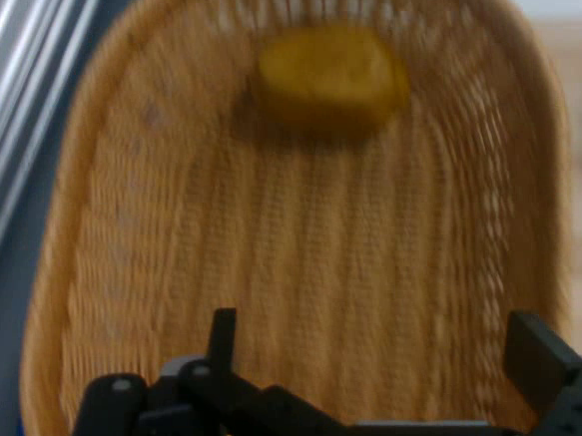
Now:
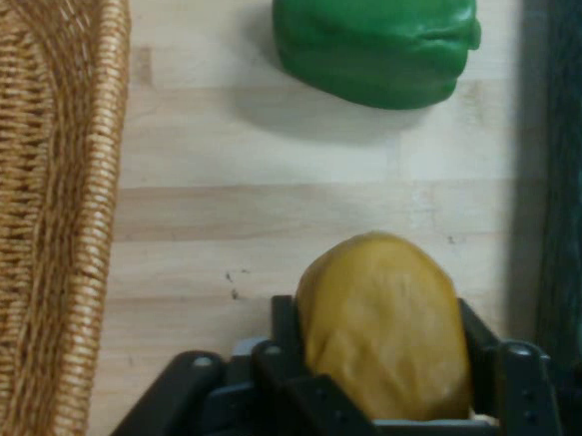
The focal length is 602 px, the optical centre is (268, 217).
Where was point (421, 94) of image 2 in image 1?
out of view
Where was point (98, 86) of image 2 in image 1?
[556, 173]
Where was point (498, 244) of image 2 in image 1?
out of view
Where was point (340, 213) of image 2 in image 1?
out of view
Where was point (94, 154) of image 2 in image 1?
[558, 220]
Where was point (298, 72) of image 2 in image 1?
out of view
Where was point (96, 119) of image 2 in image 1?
[557, 196]
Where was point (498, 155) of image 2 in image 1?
out of view
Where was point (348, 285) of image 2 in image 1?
out of view
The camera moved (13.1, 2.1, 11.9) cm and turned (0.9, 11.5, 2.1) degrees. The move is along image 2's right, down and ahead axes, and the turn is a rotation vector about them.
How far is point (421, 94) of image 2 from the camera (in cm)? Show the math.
Match in image 1: out of view, so can't triangulate
Estimated depth ≈ 25.2 cm
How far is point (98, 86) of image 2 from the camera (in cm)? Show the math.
Match in image 1: (556, 173)
Lens distortion: small
Without the rotation = (556, 173) rotated by (-0.9, -11.5, -2.1) degrees = (417, 178)
Parallax in x = 417 - 98 = 319 px
Pixels from centre = 417 - 268 = 149 px
Depth = (focal length · move right - pixels from centre · move ahead) / parallax = (602 · 13.1 - 149 · 11.9) / 319 = (7886.2 - 1773.1) / 319 = 6113.1 / 319 = 19.2 cm
